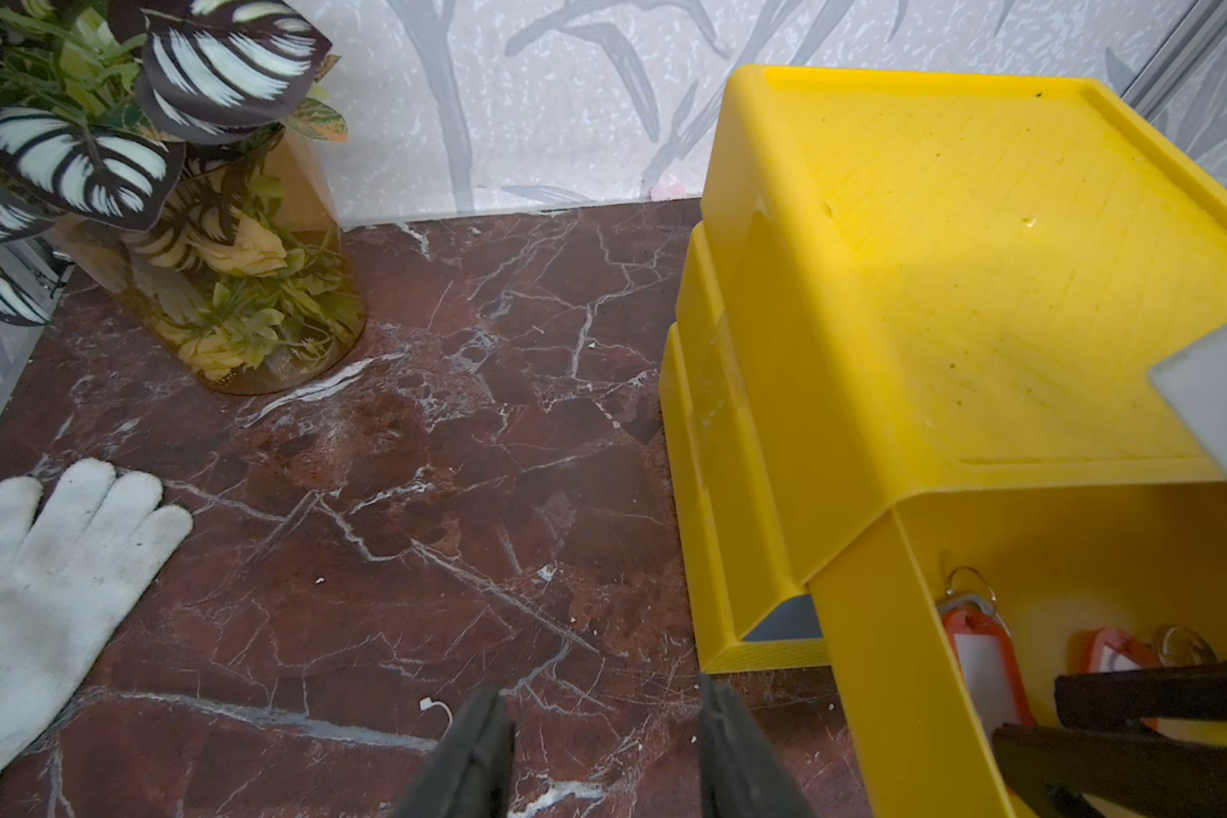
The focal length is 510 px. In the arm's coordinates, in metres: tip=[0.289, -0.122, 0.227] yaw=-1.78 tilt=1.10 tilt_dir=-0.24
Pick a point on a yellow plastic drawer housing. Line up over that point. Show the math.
Yellow plastic drawer housing: pixel (962, 246)
Where the gripper would land: (574, 782)
Gap right in the picture ≈ 0.126 m
Gap up in the picture ≈ 0.135 m
Picture right, in the arm's axes = (cos(yaw), sin(yaw)) = (cos(-1.78), sin(-1.78)) = (-0.208, -0.978)
Picture up, in the arm's axes = (-sin(yaw), cos(yaw)) = (0.978, -0.208)
Move = gap right · picture right + gap up · picture up = 0.126 · (-0.208, -0.978) + 0.135 · (0.978, -0.208) = (0.106, -0.151) m
New position = tip + move = (0.289, -0.122) + (0.106, -0.151) = (0.395, -0.273) m
Length of the move = √(0.106² + (-0.151)²) = 0.184 m
Lined up before the move (within 0.02 m)? 0.184 ≥ 0.02, so no
